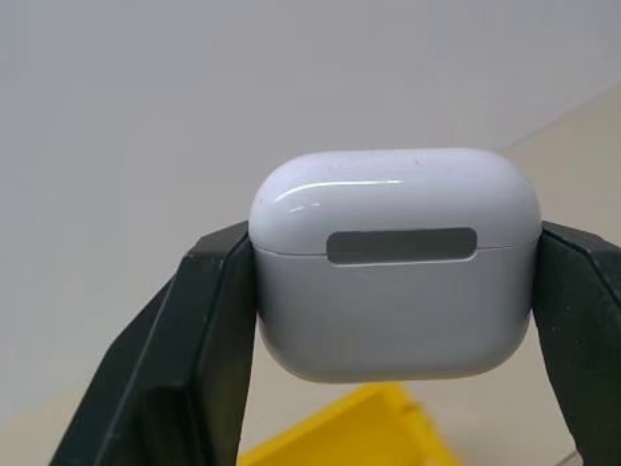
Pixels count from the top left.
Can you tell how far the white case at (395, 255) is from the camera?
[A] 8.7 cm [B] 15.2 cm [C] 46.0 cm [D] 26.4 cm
[A]

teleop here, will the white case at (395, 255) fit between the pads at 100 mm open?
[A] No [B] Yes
[B]

